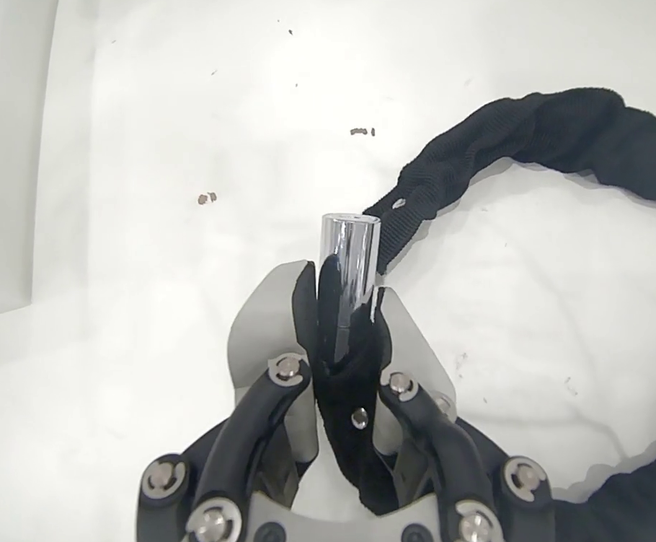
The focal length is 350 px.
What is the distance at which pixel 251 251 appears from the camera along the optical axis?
0.524 ft

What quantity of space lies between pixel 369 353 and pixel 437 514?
5.6 centimetres

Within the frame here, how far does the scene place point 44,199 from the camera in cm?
19.0

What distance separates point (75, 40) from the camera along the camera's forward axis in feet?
0.74

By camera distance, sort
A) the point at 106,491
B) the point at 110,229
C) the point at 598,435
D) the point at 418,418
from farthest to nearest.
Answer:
the point at 110,229, the point at 106,491, the point at 598,435, the point at 418,418

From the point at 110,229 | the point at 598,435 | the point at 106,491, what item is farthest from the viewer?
the point at 110,229

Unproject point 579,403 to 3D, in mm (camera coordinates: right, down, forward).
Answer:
(95, 49, 118)

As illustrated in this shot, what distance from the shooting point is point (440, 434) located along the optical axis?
2.88 inches

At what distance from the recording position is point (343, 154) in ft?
0.55

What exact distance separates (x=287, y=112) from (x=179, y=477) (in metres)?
0.17

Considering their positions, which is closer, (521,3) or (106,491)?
(106,491)

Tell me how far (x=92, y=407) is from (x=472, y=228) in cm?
18.4

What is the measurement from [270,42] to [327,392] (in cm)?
18.7

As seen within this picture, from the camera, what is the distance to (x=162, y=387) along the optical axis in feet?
0.48

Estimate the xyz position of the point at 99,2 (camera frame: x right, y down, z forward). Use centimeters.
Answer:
(-15.1, -17.7, 23.3)

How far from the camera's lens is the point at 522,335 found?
12.9 cm

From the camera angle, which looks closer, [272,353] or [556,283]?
[272,353]

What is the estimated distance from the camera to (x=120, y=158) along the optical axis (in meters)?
0.19

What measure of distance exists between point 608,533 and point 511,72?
19.4 cm

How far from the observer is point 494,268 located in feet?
0.46

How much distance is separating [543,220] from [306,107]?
12.4 cm

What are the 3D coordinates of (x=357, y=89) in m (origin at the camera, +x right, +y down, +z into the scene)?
(0.015, -0.090, 0.177)
